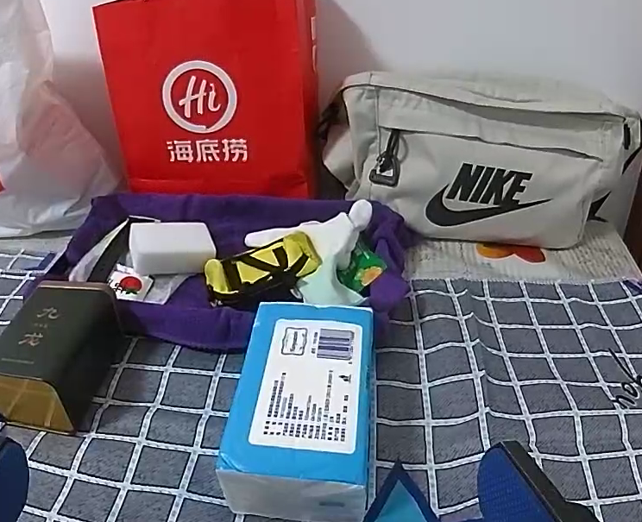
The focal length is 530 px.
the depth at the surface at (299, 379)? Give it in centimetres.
around 35 cm
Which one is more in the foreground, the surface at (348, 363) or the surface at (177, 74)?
the surface at (348, 363)
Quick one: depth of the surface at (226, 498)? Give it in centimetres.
around 31 cm
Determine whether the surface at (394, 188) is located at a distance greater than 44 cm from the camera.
yep
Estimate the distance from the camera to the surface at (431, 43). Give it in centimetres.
around 63 cm
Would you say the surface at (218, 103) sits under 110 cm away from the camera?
yep
